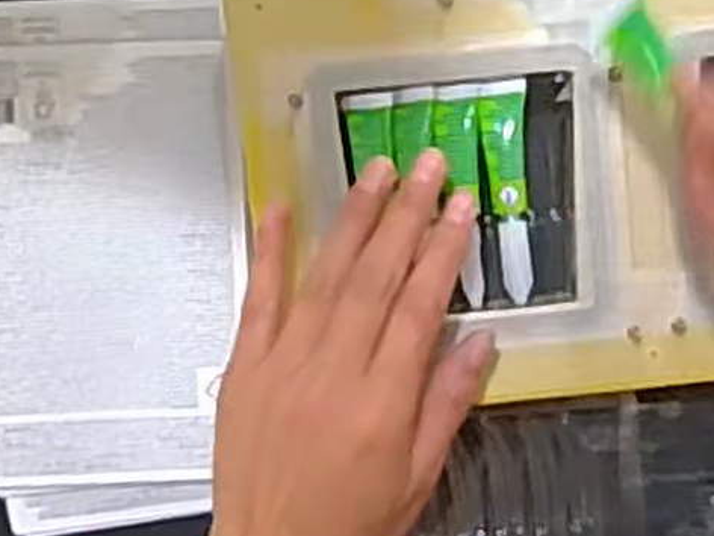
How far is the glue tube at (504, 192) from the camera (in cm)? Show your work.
Edge pixels: (500, 81), (510, 303)
True size ~ 8.4 cm
Apparent size = sqrt((510 - 500)**2 + (303 - 81)**2) = 222 px
Focal length ~ 1200 px
Depth = focal length * true size / apparent size = 1200 * 8.4 / 222 = 45.4 cm
